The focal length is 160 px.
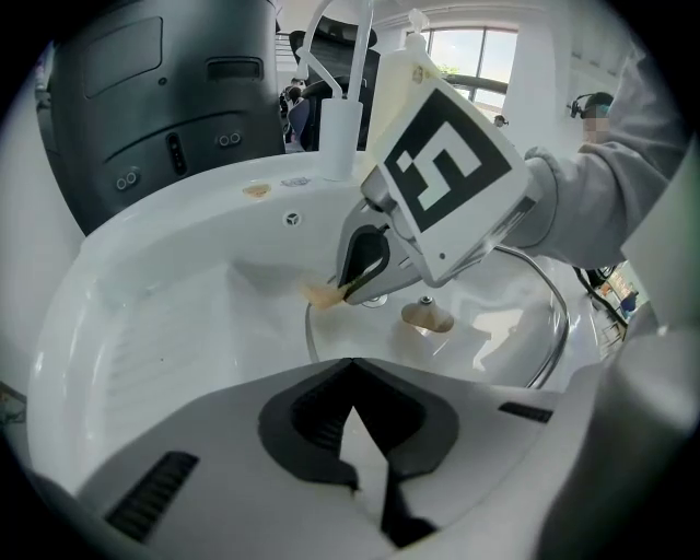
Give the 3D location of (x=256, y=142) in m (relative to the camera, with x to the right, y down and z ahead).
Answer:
(-0.224, -0.329, 0.298)

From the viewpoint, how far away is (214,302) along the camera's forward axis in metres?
0.13

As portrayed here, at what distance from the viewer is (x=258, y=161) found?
20.6 cm

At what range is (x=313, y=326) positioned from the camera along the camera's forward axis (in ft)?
0.78

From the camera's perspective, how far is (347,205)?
0.802 ft

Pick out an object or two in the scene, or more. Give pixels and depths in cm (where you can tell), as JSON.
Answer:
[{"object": "small knob", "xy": [426, 300], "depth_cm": 20.5}, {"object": "glass lid", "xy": [498, 327]}, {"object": "white sink", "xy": [164, 318]}]

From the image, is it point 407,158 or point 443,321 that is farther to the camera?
point 443,321

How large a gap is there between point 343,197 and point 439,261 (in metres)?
0.21

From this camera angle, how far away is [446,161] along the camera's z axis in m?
0.06

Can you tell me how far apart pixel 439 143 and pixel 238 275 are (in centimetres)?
23.2

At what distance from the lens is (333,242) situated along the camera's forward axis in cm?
26.7

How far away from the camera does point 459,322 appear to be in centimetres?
25.3

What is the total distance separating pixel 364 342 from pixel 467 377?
0.16 metres

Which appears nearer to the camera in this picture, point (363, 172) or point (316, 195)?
point (316, 195)

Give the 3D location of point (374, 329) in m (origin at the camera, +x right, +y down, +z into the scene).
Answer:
(0.039, 0.079, 0.248)

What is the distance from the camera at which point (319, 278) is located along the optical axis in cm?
28.4

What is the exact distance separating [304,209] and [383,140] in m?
0.15

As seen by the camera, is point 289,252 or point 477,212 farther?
point 289,252
